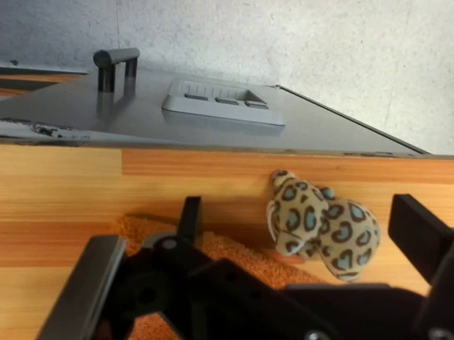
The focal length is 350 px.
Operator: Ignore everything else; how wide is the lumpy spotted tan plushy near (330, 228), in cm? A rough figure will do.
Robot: Roughly 4 centimeters.
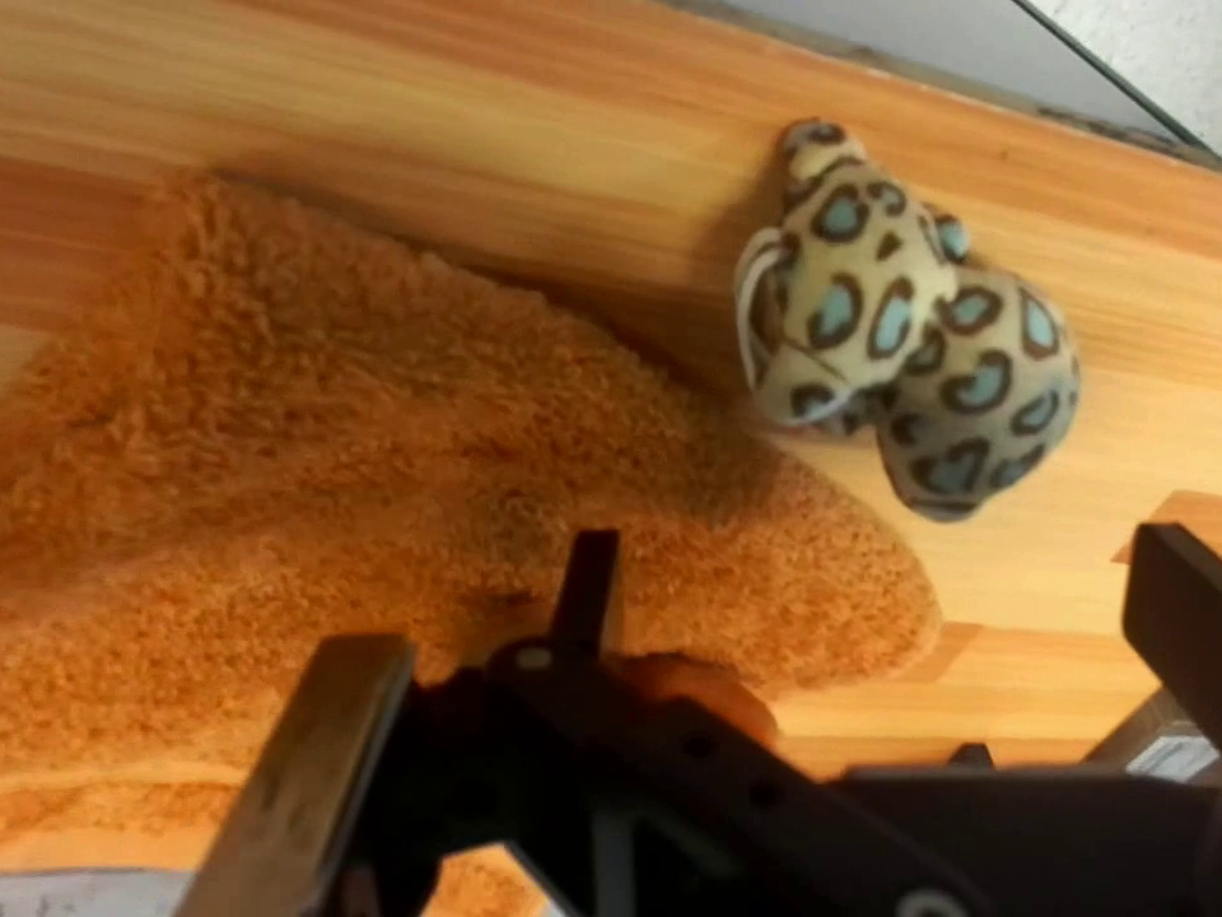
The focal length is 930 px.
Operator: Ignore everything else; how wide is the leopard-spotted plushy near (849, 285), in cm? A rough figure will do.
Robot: Roughly 6 centimeters.
